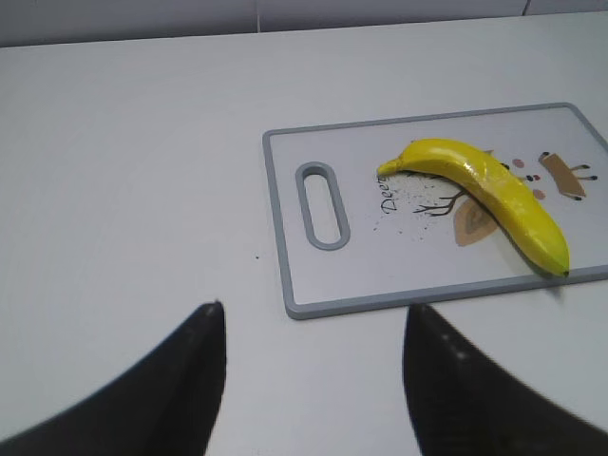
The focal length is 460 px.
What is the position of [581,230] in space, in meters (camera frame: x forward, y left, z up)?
(0.416, -0.244, -0.014)

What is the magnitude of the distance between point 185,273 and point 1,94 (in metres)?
0.369

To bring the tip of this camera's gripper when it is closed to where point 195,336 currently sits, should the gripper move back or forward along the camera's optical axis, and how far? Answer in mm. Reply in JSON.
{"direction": "back", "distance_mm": 23}

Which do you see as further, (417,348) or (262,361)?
(262,361)

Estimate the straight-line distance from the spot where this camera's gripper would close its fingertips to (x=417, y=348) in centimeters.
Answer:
2.7

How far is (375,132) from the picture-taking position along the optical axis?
1.662ft

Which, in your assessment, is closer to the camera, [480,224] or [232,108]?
[480,224]

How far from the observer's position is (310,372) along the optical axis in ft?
1.127

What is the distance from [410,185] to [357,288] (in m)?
0.129

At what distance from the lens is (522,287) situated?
0.382 meters

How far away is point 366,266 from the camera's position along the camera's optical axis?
1.297 ft

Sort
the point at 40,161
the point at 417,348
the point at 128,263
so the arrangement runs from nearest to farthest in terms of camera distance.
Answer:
the point at 417,348, the point at 128,263, the point at 40,161

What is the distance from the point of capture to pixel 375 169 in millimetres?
470

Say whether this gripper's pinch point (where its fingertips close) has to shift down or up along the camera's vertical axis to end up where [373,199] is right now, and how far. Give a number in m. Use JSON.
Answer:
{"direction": "up", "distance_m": 0.047}

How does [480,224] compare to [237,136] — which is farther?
[237,136]

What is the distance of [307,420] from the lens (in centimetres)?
32.2

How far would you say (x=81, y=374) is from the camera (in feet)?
1.134

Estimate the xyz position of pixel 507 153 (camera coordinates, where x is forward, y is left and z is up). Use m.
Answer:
(0.479, -0.205, 0.062)

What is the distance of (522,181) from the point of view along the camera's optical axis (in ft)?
1.366

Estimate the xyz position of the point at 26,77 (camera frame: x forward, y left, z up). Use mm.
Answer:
(591, 352, 172)

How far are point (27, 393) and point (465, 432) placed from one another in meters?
0.356

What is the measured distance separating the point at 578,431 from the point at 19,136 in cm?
58.6

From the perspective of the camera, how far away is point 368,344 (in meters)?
0.357

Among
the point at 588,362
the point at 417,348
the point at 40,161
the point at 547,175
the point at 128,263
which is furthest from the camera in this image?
the point at 40,161

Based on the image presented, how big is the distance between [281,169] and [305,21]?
0.983ft

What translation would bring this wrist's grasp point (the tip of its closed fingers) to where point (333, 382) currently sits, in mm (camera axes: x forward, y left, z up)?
(218, -18, -89)

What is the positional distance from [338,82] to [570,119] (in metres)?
0.261
